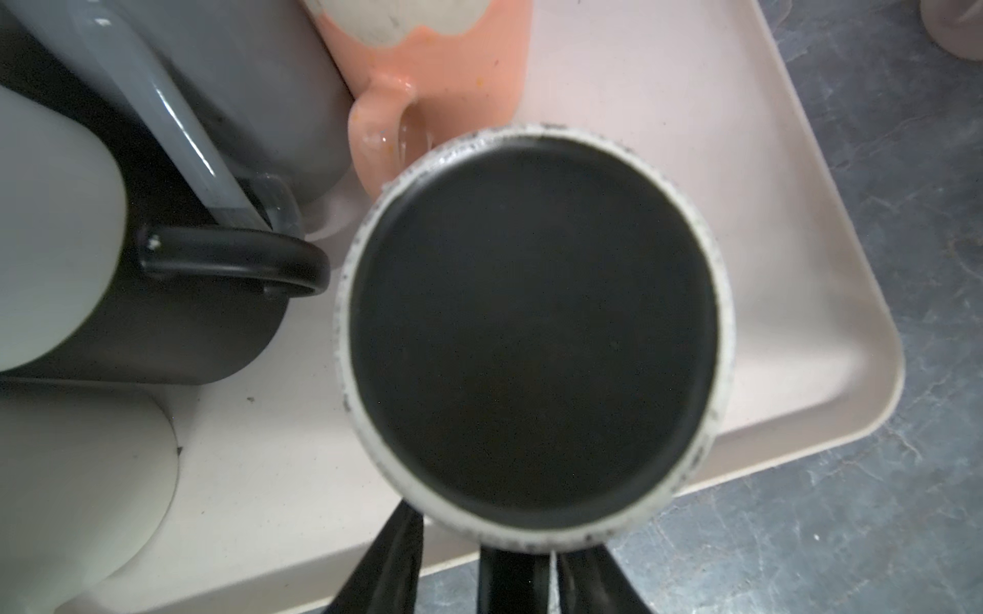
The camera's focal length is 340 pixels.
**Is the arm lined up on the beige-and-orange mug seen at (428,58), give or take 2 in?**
no

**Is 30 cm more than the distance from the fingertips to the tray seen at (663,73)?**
yes

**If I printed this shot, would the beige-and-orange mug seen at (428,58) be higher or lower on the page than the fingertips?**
higher

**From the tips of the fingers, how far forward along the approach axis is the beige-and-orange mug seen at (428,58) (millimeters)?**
81 mm

